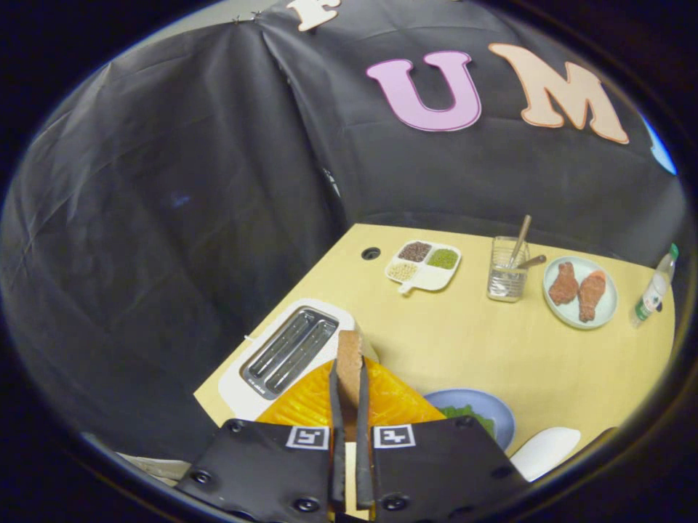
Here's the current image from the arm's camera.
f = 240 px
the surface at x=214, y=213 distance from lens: 61.7 centimeters
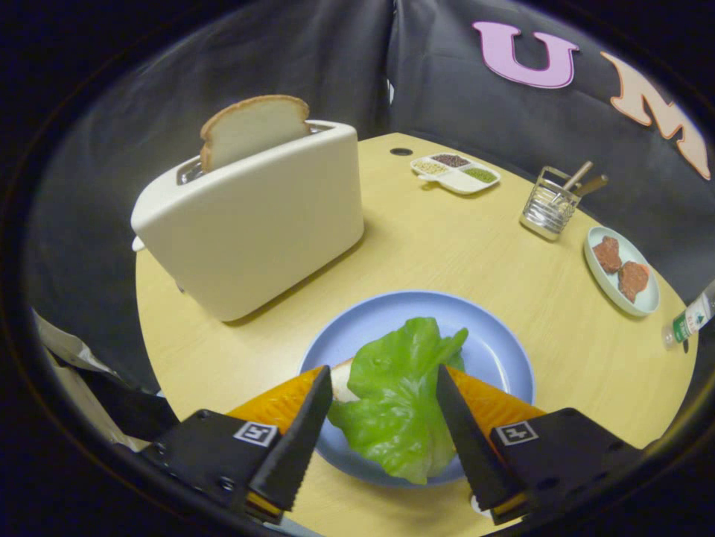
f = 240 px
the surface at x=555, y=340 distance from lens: 20.0 centimeters
